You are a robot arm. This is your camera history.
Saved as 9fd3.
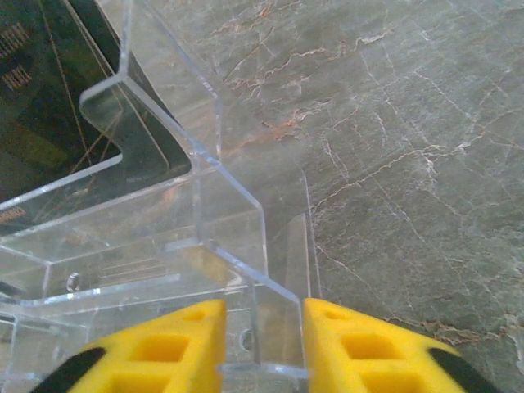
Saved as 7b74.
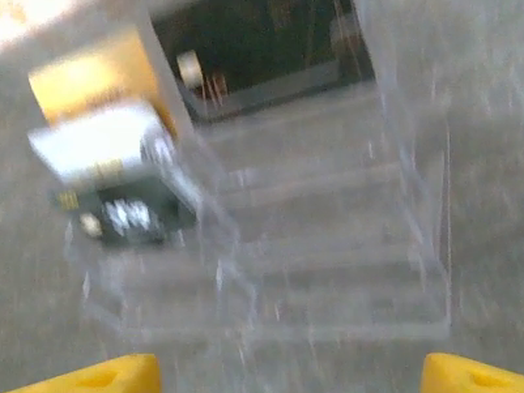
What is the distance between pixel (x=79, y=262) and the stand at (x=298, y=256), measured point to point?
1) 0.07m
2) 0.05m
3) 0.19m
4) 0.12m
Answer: 3
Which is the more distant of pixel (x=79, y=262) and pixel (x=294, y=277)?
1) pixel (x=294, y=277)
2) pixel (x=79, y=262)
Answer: 2
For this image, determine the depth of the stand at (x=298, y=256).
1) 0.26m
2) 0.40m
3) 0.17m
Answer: 1
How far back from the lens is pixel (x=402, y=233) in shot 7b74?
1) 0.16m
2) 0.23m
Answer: 2
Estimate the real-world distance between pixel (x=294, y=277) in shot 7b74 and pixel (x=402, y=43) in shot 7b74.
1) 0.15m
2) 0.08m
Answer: 1
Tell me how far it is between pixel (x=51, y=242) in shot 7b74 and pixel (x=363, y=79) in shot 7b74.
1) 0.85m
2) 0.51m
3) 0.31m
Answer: 3
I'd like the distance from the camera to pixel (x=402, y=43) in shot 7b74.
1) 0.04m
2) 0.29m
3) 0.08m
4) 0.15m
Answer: 2
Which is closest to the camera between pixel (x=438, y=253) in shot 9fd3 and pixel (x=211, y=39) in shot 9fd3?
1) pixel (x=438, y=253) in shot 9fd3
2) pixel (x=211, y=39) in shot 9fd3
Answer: 1
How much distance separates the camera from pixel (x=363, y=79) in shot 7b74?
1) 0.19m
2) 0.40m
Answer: 1
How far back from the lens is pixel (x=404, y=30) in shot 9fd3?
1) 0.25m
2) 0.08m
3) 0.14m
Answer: 3
